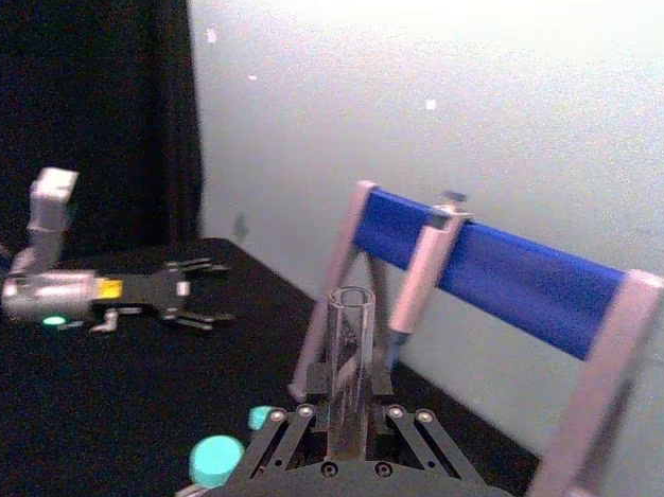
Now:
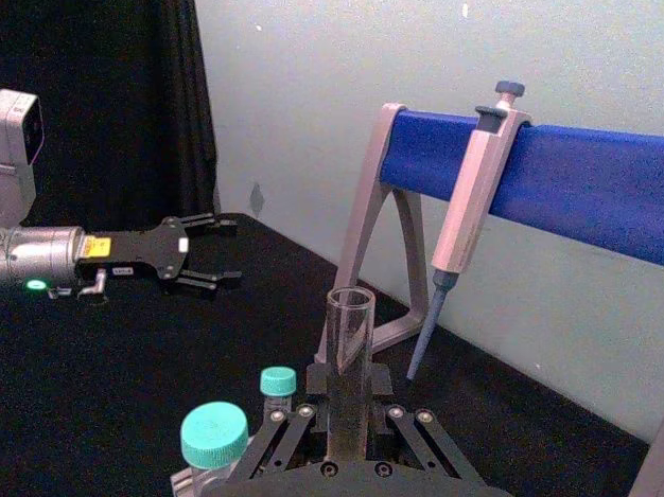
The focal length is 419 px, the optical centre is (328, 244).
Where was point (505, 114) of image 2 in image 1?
[451, 217]
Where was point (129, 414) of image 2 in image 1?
[129, 436]
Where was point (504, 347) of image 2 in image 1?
[452, 383]
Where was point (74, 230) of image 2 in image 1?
[89, 273]
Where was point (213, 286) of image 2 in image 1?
[208, 327]
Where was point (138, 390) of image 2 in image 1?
[136, 414]
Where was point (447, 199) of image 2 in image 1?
[405, 271]
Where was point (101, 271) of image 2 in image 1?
[111, 311]
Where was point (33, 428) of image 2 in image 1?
[44, 447]
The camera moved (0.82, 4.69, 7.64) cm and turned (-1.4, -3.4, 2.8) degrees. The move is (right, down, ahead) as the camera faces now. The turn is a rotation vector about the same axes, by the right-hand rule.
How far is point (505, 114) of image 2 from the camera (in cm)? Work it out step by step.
In image 1: (451, 217)
Lens distortion: small
With the camera's turn undone = (451, 217) rotated by (1.4, 3.4, -2.8) degrees = (477, 199)
Disparity in y = 199 - 114 = 85 px
Pixels from centre = 199 - 244 = -45 px
Depth = (focal length * move down - pixels from centre * move ahead) / disparity = (419 * 4.69 - (-45) * 7.64) / 85 = (1965.11 - (-343.8)) / 85 = 2308.91 / 85 = 27.2 cm
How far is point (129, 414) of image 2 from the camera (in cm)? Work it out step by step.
In image 1: (129, 436)
Lens distortion: small
With the camera's turn undone = (129, 436) rotated by (1.4, 3.4, -2.8) degrees = (170, 428)
Disparity in x = 170 - 129 = 41 px
Pixels from centre = 170 - 328 = -158 px
Depth = (focal length * move right - pixels from centre * move ahead) / disparity = (419 * 0.82 - (-158) * 7.64) / 41 = (343.58 - (-1207.12)) / 41 = 1550.7 / 41 = 37.8 cm
